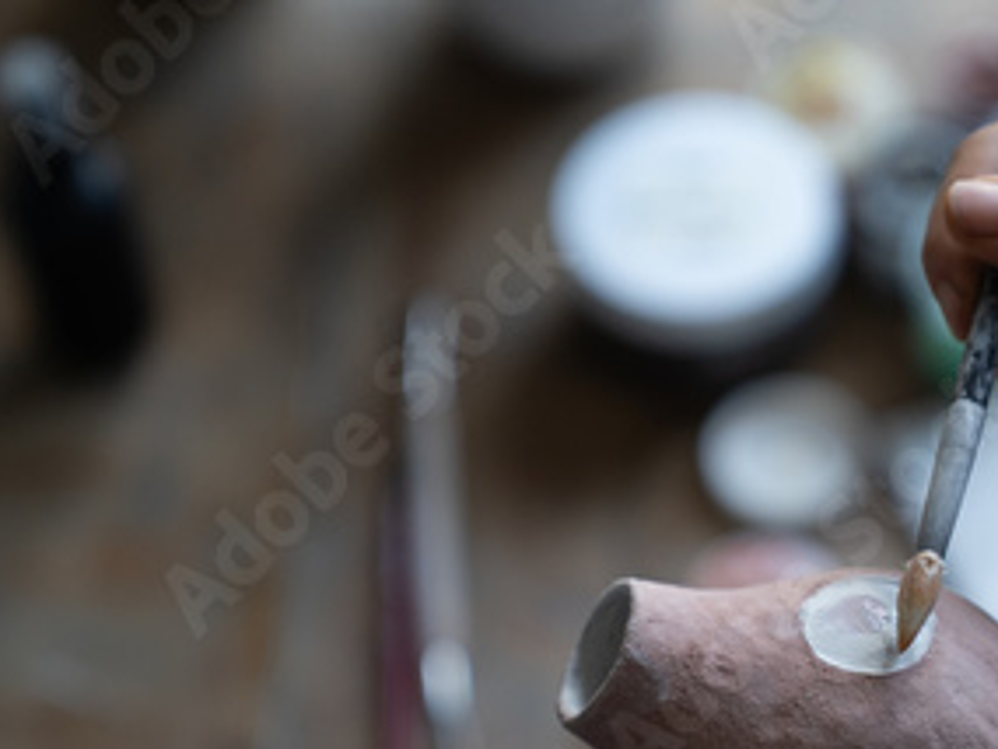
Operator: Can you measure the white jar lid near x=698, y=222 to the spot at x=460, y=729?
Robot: 7.6 inches.
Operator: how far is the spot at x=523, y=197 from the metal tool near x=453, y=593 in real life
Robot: 6.6 inches.
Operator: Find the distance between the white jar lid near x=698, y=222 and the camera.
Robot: 34.3 inches.
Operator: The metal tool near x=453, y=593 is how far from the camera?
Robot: 32.0 inches.
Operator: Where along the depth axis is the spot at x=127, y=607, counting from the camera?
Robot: 32.0 inches.
